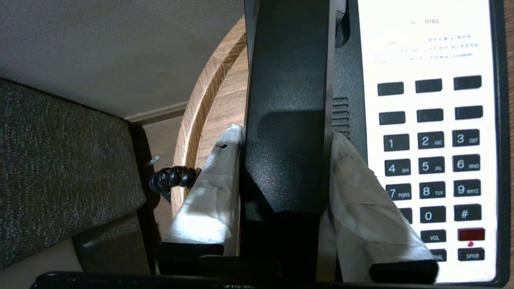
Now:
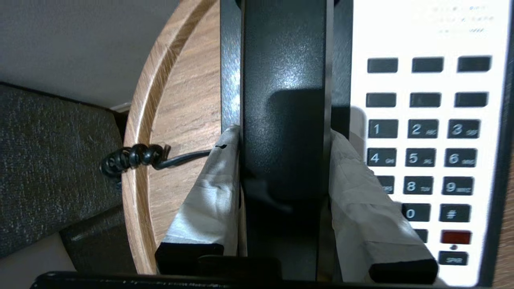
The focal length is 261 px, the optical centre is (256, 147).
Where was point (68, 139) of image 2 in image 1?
[86, 146]
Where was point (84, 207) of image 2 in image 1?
[98, 213]
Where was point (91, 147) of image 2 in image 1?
[106, 155]
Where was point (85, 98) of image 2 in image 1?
[103, 107]
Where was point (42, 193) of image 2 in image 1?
[62, 197]
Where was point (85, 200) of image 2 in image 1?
[99, 206]
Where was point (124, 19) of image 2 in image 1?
[158, 33]
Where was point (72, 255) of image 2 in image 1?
[83, 262]
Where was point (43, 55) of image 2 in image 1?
[77, 64]
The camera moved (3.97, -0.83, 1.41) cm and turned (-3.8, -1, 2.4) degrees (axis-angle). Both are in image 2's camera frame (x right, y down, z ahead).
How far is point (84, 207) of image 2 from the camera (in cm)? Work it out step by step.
Match in image 1: (98, 213)
Lens distortion: small
Without the rotation = (98, 213) rotated by (3.8, 1, -2.4) degrees = (109, 201)
Shift in x = 109 - 84 = 25 px
Pixels from centre = 109 - 256 = -147 px
Depth = (focal length × move right - pixels from centre × move ahead) / shift = (261 × 3.97 - (-147) × 1.41) / 25 = (1036.17 - (-207.27)) / 25 = 1243.44 / 25 = 49.7 cm
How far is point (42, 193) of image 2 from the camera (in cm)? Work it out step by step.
Match in image 1: (62, 197)
Lens distortion: small
Without the rotation = (62, 197) rotated by (3.8, 1, -2.4) degrees = (73, 187)
Shift in x = 73 - 42 = 31 px
Pixels from centre = 73 - 256 = -183 px
Depth = (focal length × move right - pixels from centre × move ahead) / shift = (261 × 3.97 - (-183) × 1.41) / 31 = (1036.17 - (-258.03)) / 31 = 1294.2 / 31 = 41.7 cm
